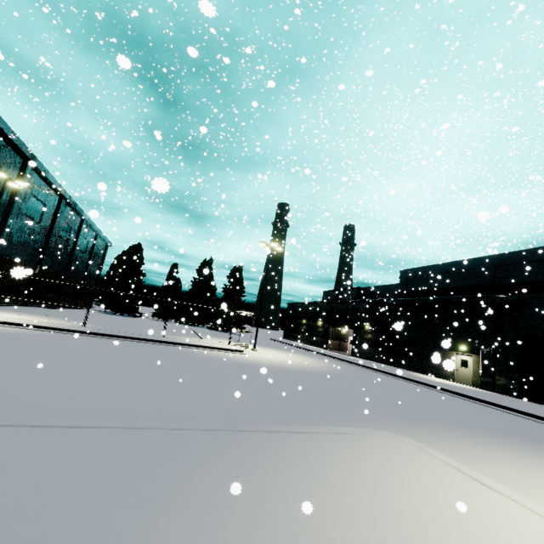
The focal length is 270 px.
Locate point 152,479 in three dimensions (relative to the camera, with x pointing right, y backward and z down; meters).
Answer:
(-1.62, -3.69, 2.82)

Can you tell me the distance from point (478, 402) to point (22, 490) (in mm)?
19947

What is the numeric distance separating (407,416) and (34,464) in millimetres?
10964

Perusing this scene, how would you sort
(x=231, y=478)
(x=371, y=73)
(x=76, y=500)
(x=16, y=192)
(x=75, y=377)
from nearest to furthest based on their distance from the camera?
(x=76, y=500), (x=231, y=478), (x=371, y=73), (x=75, y=377), (x=16, y=192)

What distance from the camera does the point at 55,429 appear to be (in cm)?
461

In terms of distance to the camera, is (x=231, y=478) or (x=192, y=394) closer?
(x=231, y=478)

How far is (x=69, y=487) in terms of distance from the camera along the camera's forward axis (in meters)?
3.28

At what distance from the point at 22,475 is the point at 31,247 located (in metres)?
40.8

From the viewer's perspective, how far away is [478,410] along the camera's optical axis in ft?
44.3

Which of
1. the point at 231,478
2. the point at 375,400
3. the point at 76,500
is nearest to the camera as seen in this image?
the point at 76,500

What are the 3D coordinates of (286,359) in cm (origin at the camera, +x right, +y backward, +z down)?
(125, -2278, 730)

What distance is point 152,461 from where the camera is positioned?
13.4ft

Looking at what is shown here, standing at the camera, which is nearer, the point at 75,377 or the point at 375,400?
the point at 75,377

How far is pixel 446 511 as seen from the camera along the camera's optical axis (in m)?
4.03

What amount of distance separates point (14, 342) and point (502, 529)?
1737 cm

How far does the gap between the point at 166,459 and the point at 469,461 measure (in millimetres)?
7351

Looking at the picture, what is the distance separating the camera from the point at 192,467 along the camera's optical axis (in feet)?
13.5

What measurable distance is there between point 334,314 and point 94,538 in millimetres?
41898

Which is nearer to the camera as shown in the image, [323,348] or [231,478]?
[231,478]

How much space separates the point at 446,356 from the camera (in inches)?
987

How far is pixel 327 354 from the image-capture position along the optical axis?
31.0 meters

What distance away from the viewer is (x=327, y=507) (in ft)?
12.1

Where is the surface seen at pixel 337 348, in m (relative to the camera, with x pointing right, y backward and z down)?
(10.32, -43.19, 12.21)
